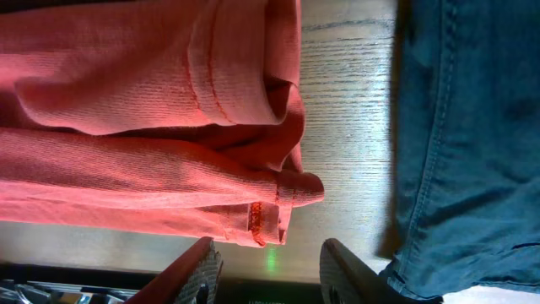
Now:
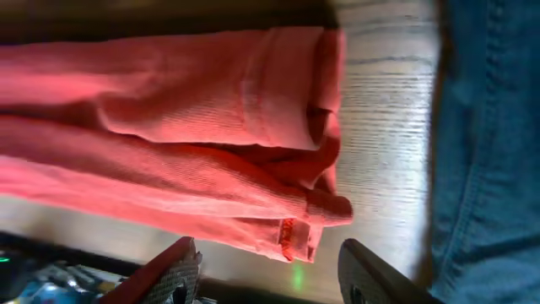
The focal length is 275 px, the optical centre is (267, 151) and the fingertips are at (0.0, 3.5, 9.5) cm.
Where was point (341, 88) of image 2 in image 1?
[298, 58]
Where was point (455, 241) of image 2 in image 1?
[418, 205]
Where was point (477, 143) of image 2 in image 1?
[437, 104]
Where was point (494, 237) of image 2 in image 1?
[455, 197]
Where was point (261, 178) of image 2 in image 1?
[225, 166]
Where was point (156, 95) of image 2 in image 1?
[89, 75]
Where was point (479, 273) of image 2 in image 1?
[441, 233]
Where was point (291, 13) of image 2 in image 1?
out of view
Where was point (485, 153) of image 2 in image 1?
[444, 114]
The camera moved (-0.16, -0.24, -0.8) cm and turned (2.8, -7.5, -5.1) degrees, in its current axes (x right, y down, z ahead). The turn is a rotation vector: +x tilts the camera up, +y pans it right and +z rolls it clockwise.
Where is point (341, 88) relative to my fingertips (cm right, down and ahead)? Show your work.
In image 1: (298, 58)
Lens distortion: small
Without the rotation = (298, 58) rotated by (-2.8, 7.5, 5.1) degrees = (342, 75)
Parallax in y = 75 - 88 = -13 px
Pixels from centre = 75 - 151 = -76 px
Depth = (focal length * move down - pixels from centre * move ahead) / parallax = (275 * (-0.24) - (-76) * (-0.8)) / (-13) = (-66 - 60.8) / (-13) = -126.8 / (-13) = 9.8 cm
Right of the camera = (x - centre x) * depth / focal length = (341 - 267) * 9.8 / 275 = 2.6 cm
Down from the camera = (y - centre y) * depth / focal length = (88 - 151) * 9.8 / 275 = -2.2 cm
Offset = (right, down, depth) - fingertips = (2.6, -2.2, 9.8) - (0.0, 3.5, 9.5) = (2.6, -5.7, 0.3) cm
Would closing now pinch that exact spot? no
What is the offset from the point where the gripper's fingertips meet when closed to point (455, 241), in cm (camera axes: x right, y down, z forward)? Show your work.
In image 1: (418, 205)
Lens distortion: small
Without the rotation = (418, 205) rotated by (-2.8, 7.5, 5.1) degrees = (464, 241)
Parallax in x = 464 - 455 = 9 px, too small to triangulate
Depth: about 11.6 cm
Right of the camera = (x - centre x) * depth / focal length = (455 - 267) * 11.6 / 275 = 7.9 cm
Down from the camera = (y - centre y) * depth / focal length = (241 - 151) * 11.6 / 275 = 3.8 cm
Offset = (right, down, depth) - fingertips = (7.9, 3.8, 11.6) - (0.0, 3.5, 9.5) = (7.9, 0.3, 2.1) cm
Would closing now pinch that exact spot? no
